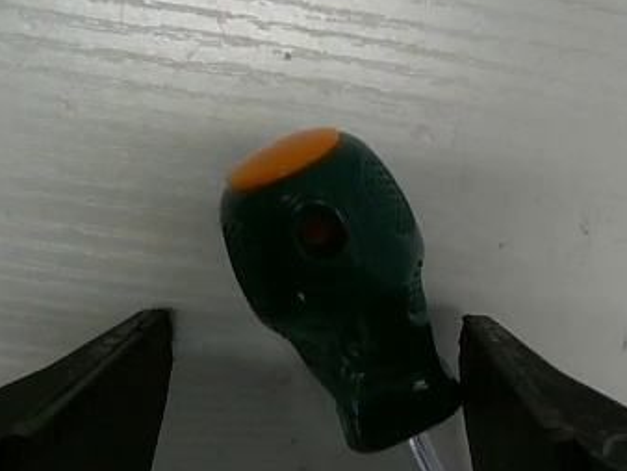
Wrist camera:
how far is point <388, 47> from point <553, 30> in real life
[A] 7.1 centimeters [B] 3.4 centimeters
B
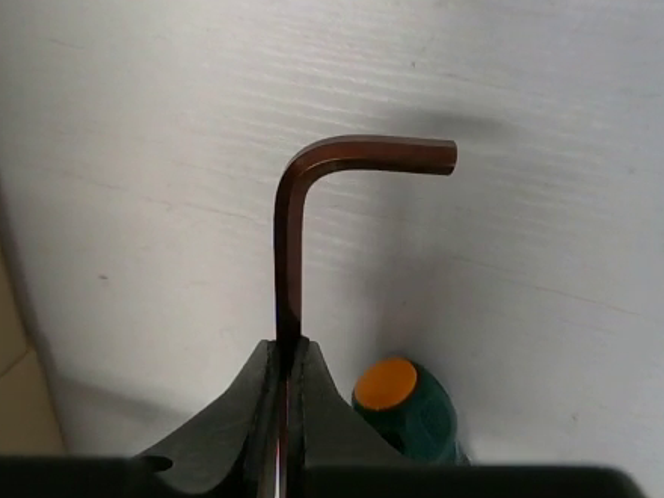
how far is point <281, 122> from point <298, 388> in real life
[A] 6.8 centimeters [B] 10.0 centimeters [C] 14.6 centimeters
B
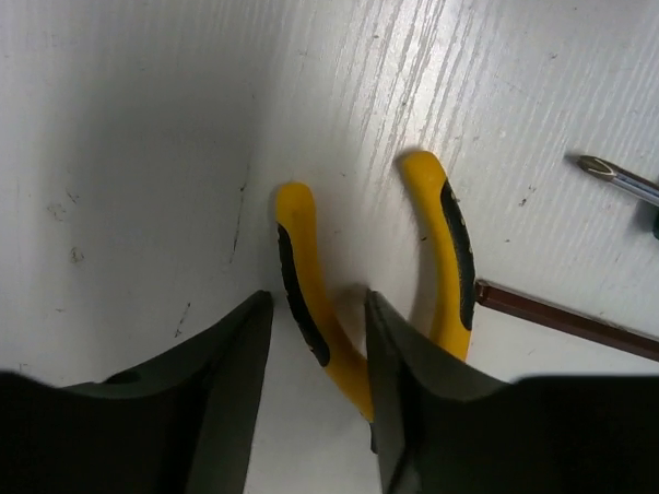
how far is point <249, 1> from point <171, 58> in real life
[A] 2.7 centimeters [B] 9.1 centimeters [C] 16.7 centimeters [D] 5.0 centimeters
A
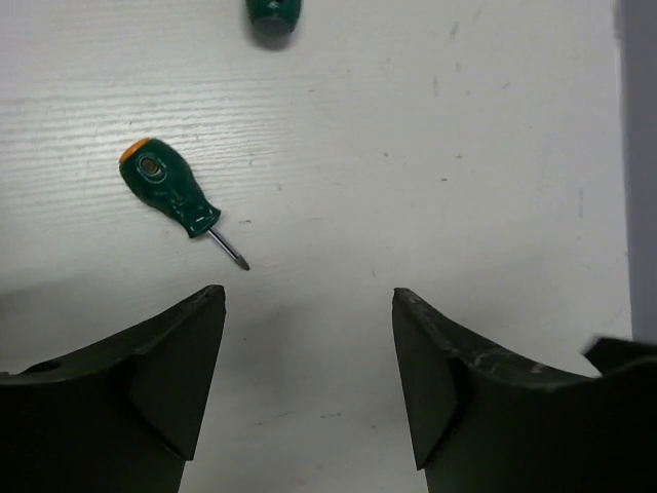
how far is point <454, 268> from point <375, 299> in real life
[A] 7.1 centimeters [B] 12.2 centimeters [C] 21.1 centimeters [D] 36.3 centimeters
A
